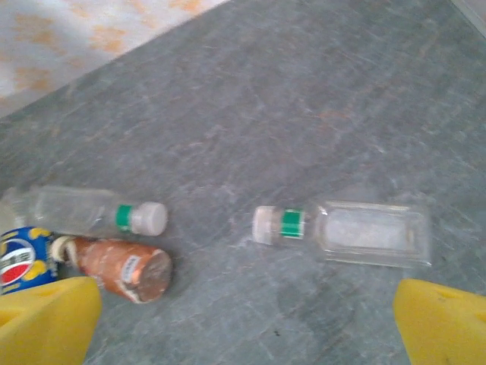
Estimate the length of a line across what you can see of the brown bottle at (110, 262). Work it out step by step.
Real span ≈ 5.3 cm
Opposite edges: (105, 288), (116, 239)
Span in the image = √((116 - 105)² + (288 - 239)²) = 50 px
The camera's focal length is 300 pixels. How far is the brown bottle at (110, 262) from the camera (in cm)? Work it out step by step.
Distance = focal length × real span / span in the image = 300 × 5.3 / 50 = 31.8 cm
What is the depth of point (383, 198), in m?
0.33
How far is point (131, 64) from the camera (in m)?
0.48
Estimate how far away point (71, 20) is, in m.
0.42
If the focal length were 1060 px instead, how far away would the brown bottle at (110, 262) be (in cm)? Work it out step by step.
Distance = focal length × real span / span in the image = 1060 × 5.3 / 50 = 112.4 cm
